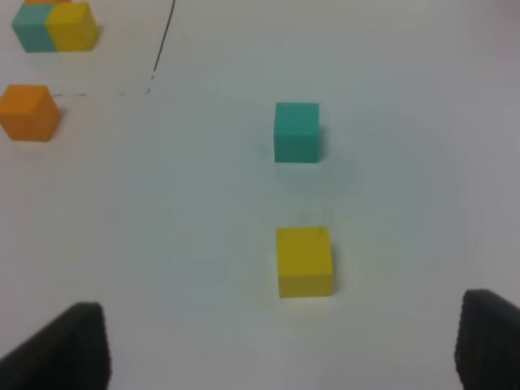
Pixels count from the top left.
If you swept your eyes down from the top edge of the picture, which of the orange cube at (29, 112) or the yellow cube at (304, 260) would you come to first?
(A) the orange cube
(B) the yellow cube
A
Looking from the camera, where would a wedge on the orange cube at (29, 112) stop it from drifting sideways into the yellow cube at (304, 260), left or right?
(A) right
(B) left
A
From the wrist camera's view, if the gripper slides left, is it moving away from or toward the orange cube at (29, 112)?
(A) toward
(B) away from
A
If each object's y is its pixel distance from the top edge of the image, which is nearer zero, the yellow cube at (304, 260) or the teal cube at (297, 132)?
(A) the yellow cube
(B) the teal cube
B
